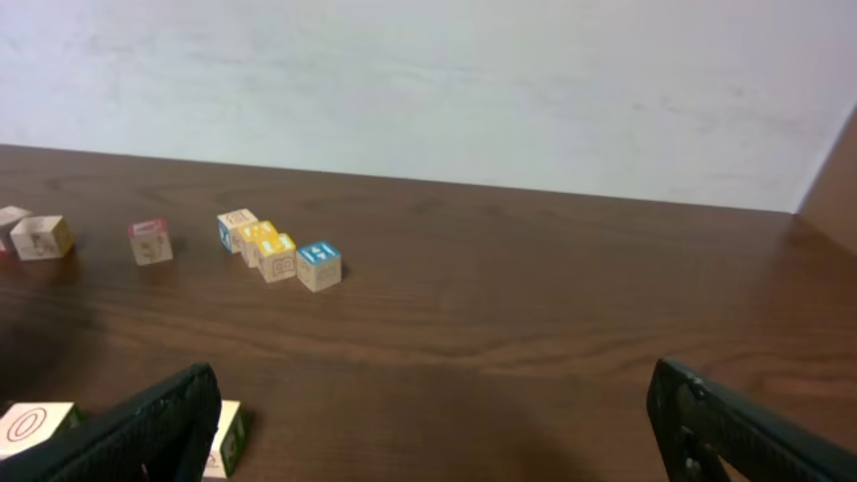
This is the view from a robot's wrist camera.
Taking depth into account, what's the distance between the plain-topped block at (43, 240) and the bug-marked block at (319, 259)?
0.246 metres.
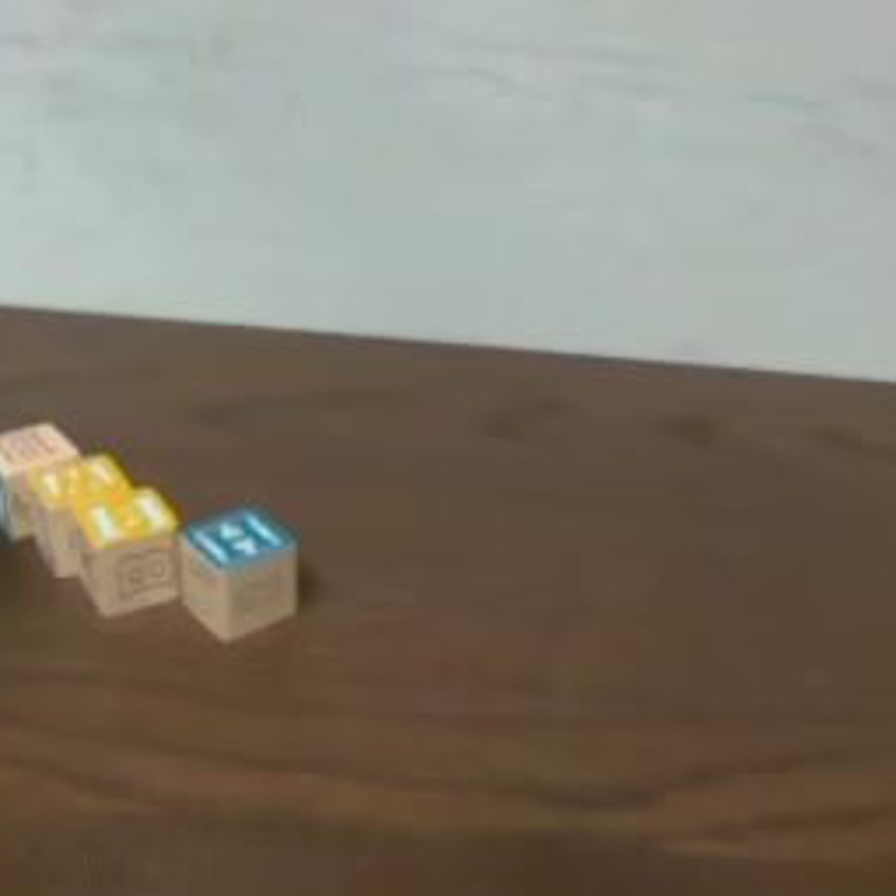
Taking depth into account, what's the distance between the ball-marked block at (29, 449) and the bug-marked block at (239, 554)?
0.107 metres.
